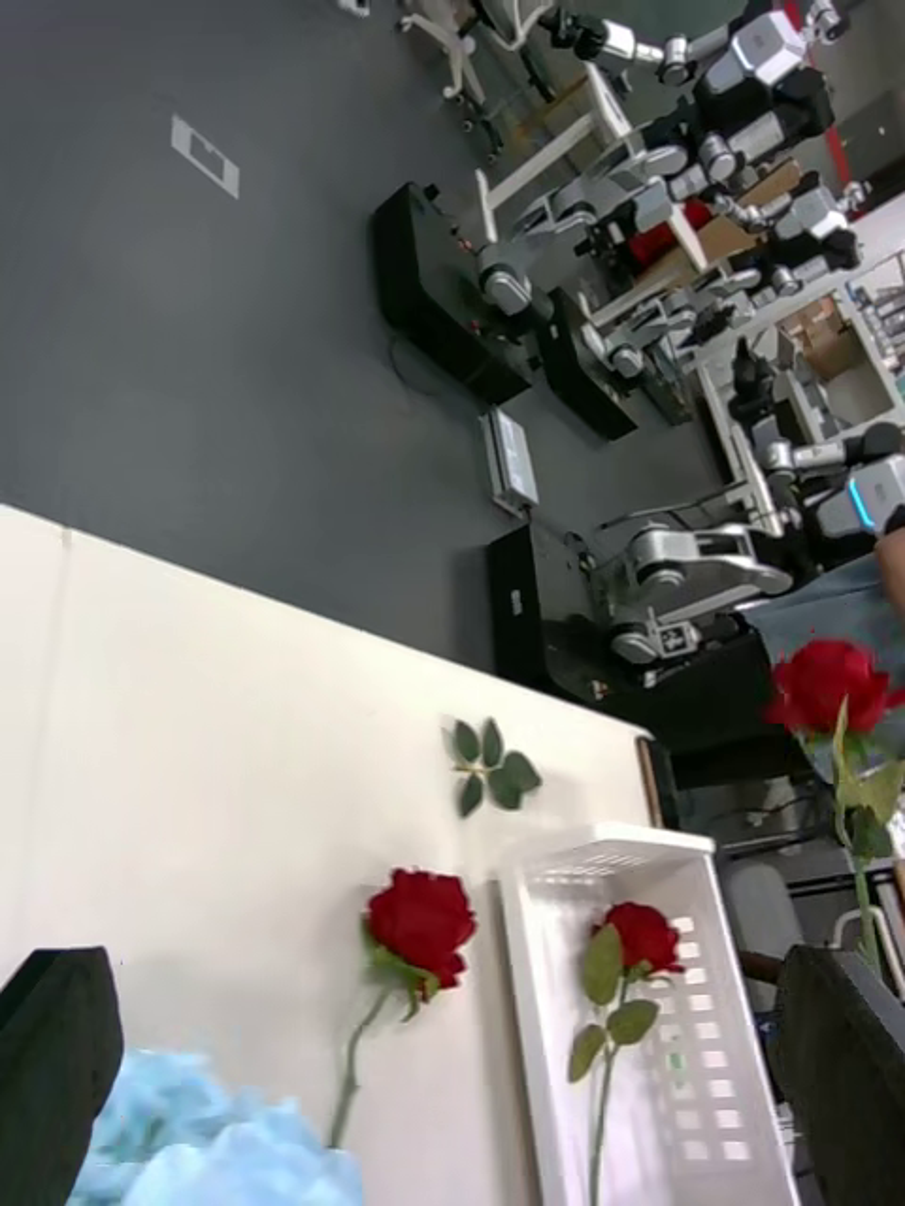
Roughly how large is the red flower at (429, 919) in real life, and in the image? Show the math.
True size ≈ 6.5 cm
Opposite edges: (402, 958), (457, 879)
Size in pixels = √((457 - 402)² + (958 - 879)²) = 96 px
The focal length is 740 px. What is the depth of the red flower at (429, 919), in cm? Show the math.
Depth = focal length × true size / size in pixels = 740 × 6.5 / 96 = 50.1 cm
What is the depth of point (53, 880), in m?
0.386
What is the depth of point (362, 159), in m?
2.936
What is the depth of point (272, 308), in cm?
206.0
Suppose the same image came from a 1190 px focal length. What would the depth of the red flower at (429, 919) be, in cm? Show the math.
Depth = focal length × true size / size in pixels = 1190 × 6.5 / 96 = 80.6 cm
